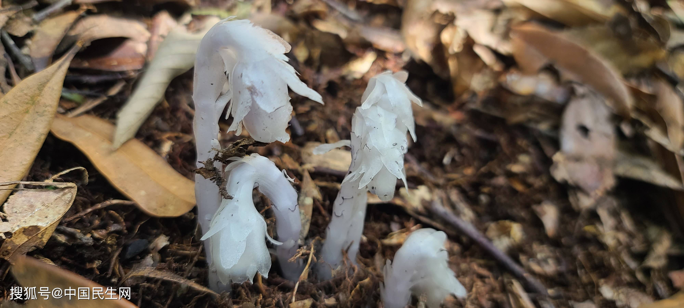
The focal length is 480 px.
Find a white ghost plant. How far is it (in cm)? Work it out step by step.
Pixel: (243, 94)
Opposite edges: (211, 281), (258, 26)
Span in the image = √((258 − 211)² + (281 − 26)²) = 259 px
Physical span ≈ 8.0 cm
Depth = focal length × physical span / span in the image = 480 × 8.0 / 259 = 14.8 cm
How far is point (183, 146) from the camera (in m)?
0.23
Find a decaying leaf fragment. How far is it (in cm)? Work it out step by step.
Pixel: (129, 166)
Opposite edges: (57, 116), (189, 209)
Span in the image = √((189 − 57)² + (209 − 116)²) = 161 px
Physical span ≈ 6.8 cm
Depth = focal length × physical span / span in the image = 480 × 6.8 / 161 = 20.3 cm
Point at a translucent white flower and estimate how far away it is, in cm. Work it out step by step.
Pixel: (369, 163)
Opposite edges: (328, 278), (402, 72)
Span in the image = √((402 − 328)² + (278 − 72)²) = 219 px
Physical span ≈ 7.9 cm
Depth = focal length × physical span / span in the image = 480 × 7.9 / 219 = 17.3 cm
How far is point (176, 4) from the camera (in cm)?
28.3
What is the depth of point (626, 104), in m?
0.30
